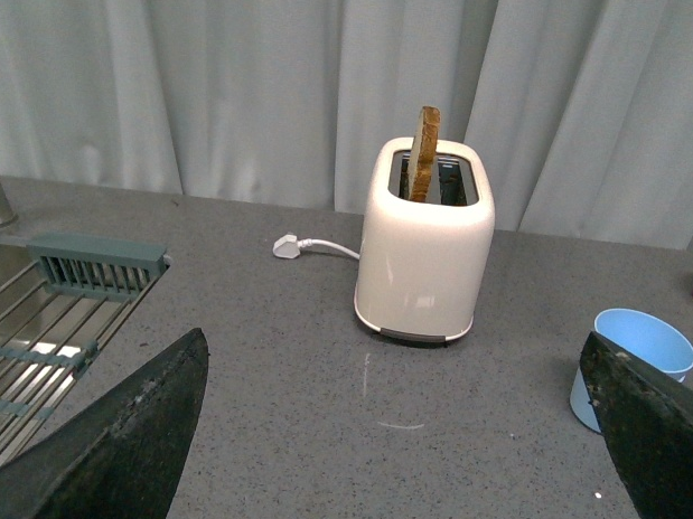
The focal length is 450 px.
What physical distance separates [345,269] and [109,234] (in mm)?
366

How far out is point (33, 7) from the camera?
64.2 centimetres

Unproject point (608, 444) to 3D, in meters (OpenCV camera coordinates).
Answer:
(0.053, 0.038, 0.089)

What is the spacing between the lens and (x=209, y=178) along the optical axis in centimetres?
77.4

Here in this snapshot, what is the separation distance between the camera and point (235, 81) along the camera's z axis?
67.0 centimetres

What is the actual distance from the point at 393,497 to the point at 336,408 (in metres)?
0.096

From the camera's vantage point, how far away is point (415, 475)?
36.9 centimetres

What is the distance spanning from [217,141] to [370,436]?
1.762ft

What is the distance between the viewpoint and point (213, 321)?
0.518 m

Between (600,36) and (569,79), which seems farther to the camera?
(569,79)

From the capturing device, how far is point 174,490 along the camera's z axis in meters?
0.086

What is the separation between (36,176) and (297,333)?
2.127 ft

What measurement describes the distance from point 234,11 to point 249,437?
0.552 metres

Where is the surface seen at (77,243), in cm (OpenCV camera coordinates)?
(-38.5, -2.3, 63.8)

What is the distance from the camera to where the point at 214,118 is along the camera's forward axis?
0.710 m

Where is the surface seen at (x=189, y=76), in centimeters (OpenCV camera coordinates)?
(-23.7, -27.7, 67.7)

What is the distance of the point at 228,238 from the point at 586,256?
0.545m

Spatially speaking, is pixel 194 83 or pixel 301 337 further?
pixel 194 83

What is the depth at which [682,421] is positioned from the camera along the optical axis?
0.072 m

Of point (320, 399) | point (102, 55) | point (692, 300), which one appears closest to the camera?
point (320, 399)

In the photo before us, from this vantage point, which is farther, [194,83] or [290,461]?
[194,83]

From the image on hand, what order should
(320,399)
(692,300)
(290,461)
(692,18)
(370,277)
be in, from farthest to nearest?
(692,300)
(692,18)
(370,277)
(320,399)
(290,461)

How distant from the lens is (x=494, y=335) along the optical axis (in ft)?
1.701
